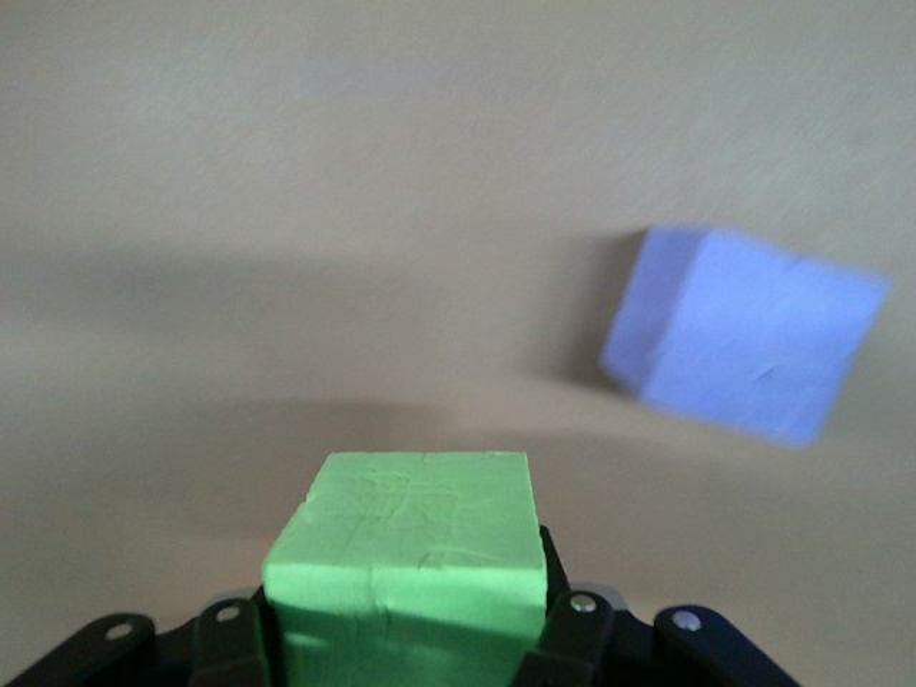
Say the depth of the green block at (408, 566). Round it. Write numbers in words.

eleven centimetres

How far should the jaws open to grab the purple block at (744, 351)? Round it. Write numbers in words.

eight centimetres

How distant is the purple block at (744, 351) from the green block at (408, 566)? Round it. Write numbers in words.

thirteen centimetres

